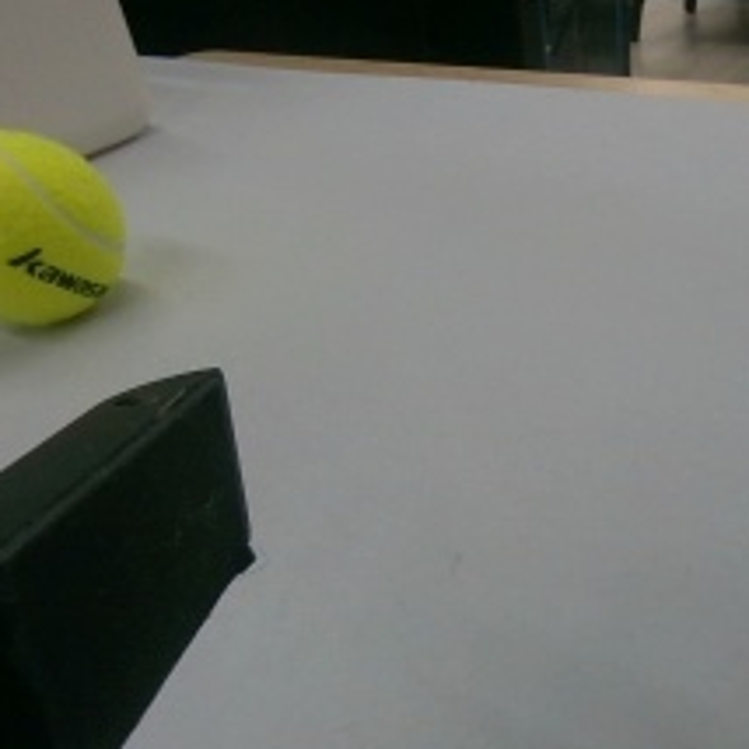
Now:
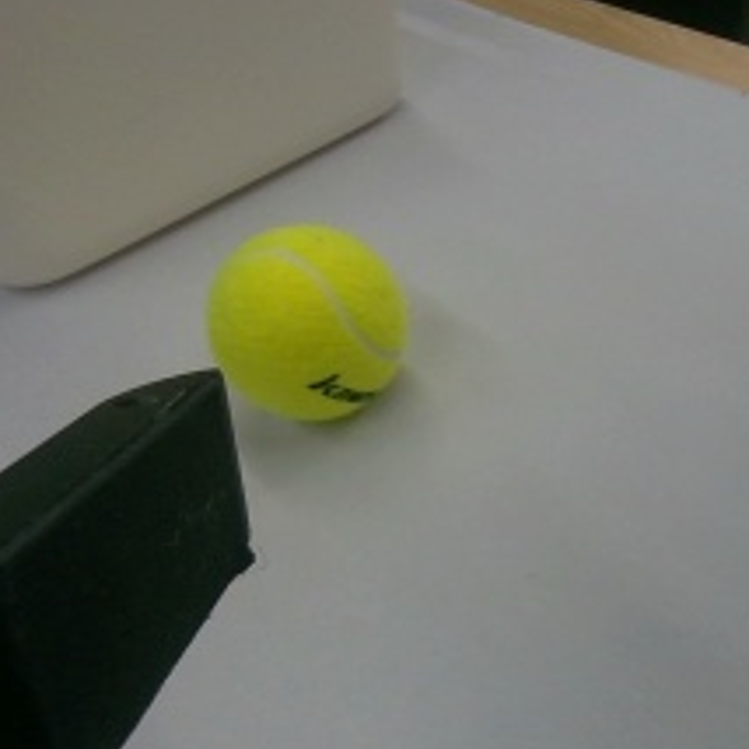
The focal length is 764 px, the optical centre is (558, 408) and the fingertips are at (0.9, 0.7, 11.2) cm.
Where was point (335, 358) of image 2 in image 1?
[34, 230]
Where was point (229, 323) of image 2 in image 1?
out of view
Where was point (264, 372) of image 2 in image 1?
out of view
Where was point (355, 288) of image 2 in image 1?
[48, 167]
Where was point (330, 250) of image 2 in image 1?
[20, 138]
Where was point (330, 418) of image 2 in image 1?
[45, 322]
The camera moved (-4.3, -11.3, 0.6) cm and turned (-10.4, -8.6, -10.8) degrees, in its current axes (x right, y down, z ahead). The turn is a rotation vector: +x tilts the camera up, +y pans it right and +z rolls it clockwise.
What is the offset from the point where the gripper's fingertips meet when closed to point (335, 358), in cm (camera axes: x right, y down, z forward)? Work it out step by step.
Same point in image 1: (34, 230)
Lens distortion: small
With the camera's turn undone = (34, 230) rotated by (10.4, 8.6, 10.8) degrees = (212, 13)
Shift in y = 13 − 358 = -345 px
Pixels from centre = 13 − 408 = -395 px
Depth = (focal length × move down − pixels from centre × move ahead) ÷ shift = (764 × (-11.3) − (-395) × 0.6) ÷ (-345) = (-8633.2 − (-237)) ÷ (-345) = -8396.2 ÷ (-345) = 24.3 cm
Right of the camera = (x − centre x) × depth ÷ focal length = (335 − 558) × 24.3 ÷ 764 = -7.1 cm
Down from the camera = (y − centre y) × depth ÷ focal length = (358 − 408) × 24.3 ÷ 764 = -1.6 cm
Offset = (right, down, depth) − fingertips = (-7.1, -1.6, 24.3) − (0.9, 0.7, 11.2) = (-8.0, -2.3, 13.1) cm
Between the fingers? no
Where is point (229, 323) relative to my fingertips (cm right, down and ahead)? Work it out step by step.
Same point in image 1: out of view, so can't triangulate
Depth ≈ 23.7 cm
Right of the camera = (x − centre x) × depth ÷ focal length = (229 − 558) × 23.7 ÷ 764 = -10.2 cm
Down from the camera = (y − centre y) × depth ÷ focal length = (323 − 408) × 23.7 ÷ 764 = -2.6 cm
Offset = (right, down, depth) − fingertips = (-10.2, -2.6, 23.7) − (0.9, 0.7, 11.2) = (-11.1, -3.3, 12.5) cm
Between the fingers? no
